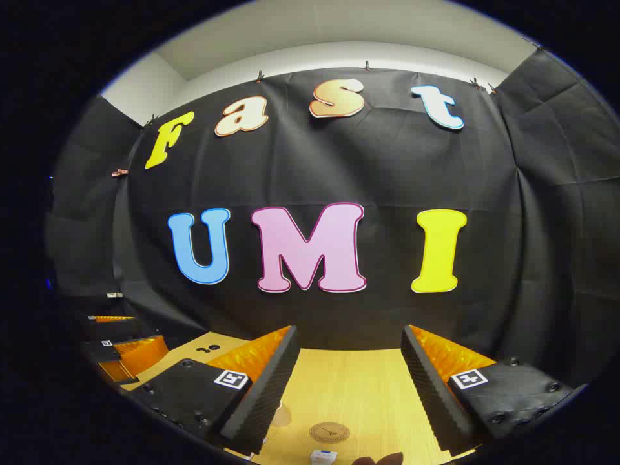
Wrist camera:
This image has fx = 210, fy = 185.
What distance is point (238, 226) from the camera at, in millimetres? Depth: 679mm.
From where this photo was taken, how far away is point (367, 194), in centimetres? It's roughly 59.3cm from the lens.
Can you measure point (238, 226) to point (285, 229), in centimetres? Approximately 17.4cm.
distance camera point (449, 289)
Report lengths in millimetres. I'd say 546mm.
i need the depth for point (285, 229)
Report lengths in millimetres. That's 642mm.
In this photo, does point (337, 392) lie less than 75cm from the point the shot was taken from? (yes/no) yes
